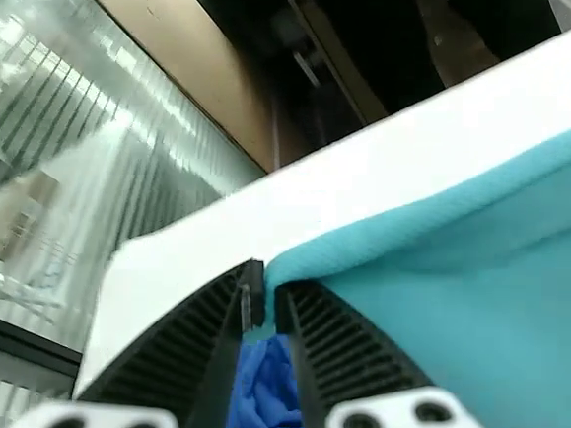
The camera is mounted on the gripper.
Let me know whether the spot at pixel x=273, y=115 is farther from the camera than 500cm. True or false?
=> false
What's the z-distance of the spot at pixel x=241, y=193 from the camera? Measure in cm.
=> ~64.5cm
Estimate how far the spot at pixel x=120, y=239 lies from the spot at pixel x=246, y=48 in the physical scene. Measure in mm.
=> ~1401mm
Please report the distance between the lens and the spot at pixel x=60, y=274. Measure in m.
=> ~0.755m
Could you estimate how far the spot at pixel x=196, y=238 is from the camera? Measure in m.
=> ~0.642m
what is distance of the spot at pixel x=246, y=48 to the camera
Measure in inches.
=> ~80.3in
